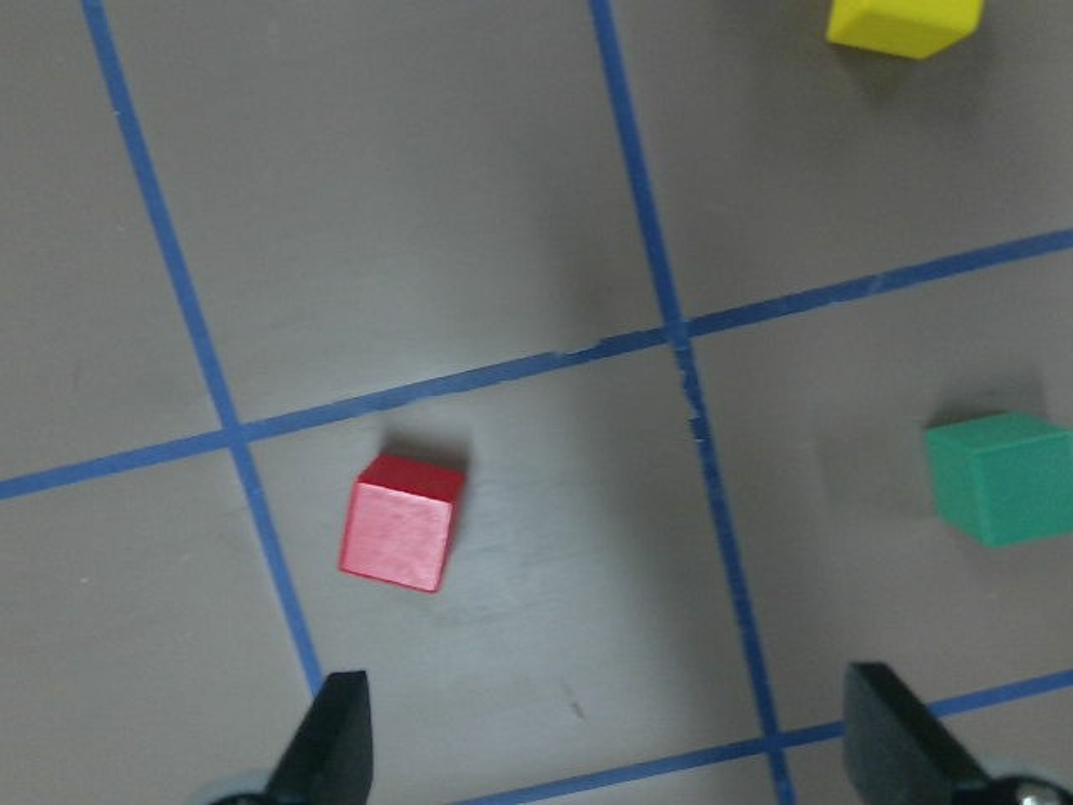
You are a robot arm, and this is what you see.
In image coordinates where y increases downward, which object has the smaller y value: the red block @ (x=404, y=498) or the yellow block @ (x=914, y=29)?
the yellow block
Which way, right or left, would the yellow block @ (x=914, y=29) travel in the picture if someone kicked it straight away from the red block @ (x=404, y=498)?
right
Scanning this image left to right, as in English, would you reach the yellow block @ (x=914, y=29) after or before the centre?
after
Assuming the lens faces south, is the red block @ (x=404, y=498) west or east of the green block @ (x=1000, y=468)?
east
